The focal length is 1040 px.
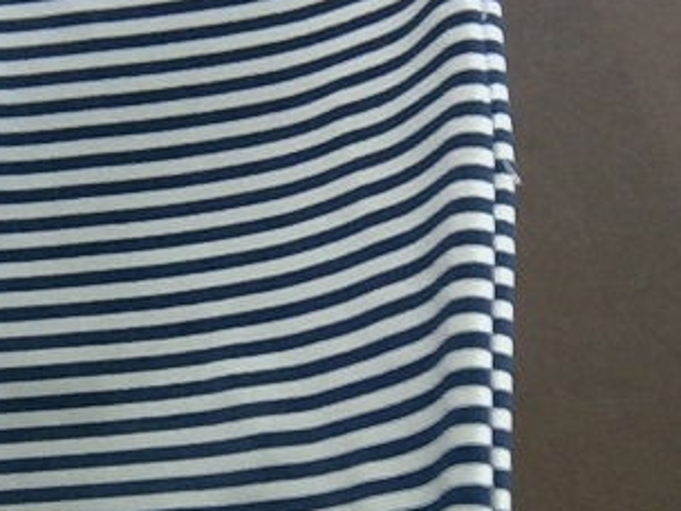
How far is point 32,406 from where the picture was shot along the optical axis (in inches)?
7.94

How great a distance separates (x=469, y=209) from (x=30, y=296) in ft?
0.29

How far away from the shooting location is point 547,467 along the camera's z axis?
0.653ft

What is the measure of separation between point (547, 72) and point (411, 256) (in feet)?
0.17

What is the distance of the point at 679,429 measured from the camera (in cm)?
19.8

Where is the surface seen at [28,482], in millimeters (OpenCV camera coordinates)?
(-60, 44, 197)

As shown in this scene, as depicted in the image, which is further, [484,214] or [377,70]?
[377,70]

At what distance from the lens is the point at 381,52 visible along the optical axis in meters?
0.21

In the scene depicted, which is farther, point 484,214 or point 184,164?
point 184,164

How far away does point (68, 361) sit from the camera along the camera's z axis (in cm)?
20.3

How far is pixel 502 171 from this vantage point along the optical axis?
0.20m

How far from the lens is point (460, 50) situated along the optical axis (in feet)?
0.67

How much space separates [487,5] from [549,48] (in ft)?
0.06

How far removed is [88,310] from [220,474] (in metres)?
0.04

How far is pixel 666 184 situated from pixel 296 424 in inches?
3.46

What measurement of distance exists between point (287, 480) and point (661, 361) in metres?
0.08

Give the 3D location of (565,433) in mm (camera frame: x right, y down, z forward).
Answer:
(44, 35, 200)

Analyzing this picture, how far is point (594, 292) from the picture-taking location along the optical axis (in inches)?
8.07

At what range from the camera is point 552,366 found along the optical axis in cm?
20.3

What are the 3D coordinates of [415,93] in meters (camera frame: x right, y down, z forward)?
(0.015, -0.032, 0.206)

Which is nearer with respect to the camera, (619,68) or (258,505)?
(258,505)
